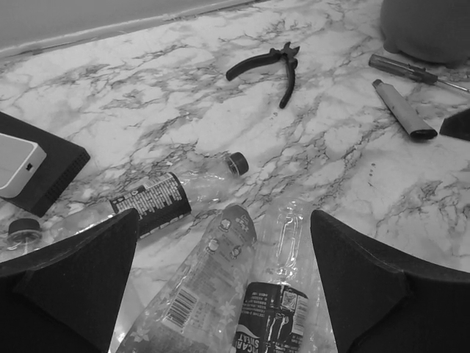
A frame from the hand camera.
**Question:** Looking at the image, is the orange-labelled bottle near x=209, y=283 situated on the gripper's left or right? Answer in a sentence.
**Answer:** To center on the orange-labelled bottle near x=209, y=283, the arm must translate left.

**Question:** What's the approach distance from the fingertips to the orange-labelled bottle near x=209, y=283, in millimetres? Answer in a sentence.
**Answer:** The remaining forward travel before the fingers are even with the orange-labelled bottle near x=209, y=283 is 16 mm.

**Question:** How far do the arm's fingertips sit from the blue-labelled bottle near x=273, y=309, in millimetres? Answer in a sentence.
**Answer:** The blue-labelled bottle near x=273, y=309 lies roughly 157 mm from the fingertips.

